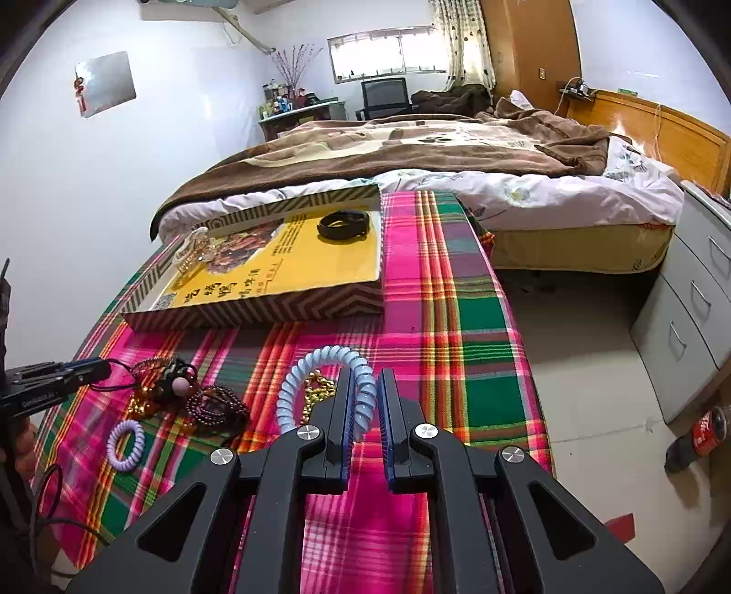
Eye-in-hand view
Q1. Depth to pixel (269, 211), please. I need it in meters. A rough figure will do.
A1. 0.40 m

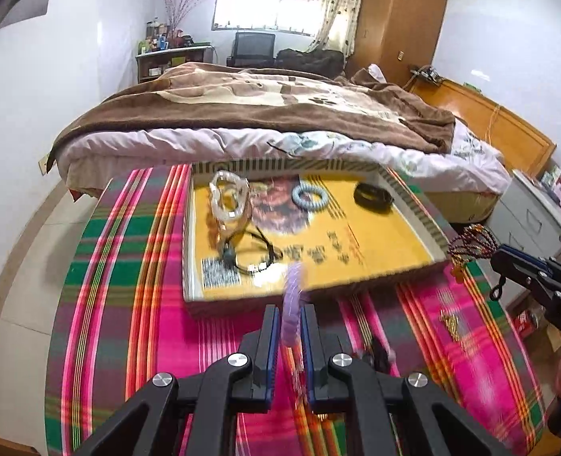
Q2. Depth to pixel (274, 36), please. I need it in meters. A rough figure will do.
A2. 2.04 m

